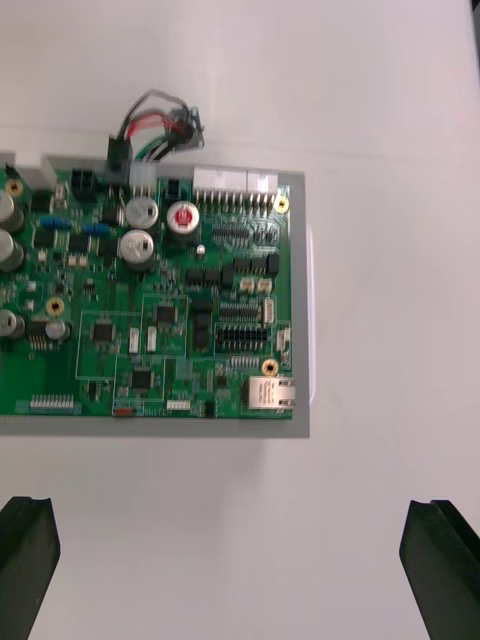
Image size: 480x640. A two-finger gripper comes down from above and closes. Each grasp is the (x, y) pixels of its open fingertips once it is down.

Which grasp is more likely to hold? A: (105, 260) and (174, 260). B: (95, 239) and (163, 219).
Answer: A

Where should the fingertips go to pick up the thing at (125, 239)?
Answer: [[106, 267], [173, 243]]

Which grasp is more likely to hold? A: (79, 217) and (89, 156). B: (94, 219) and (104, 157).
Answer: A

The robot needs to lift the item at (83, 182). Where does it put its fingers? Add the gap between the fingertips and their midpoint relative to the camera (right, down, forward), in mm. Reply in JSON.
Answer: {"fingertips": [[83, 224], [87, 150]], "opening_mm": 47, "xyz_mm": [-87, -78, 228]}

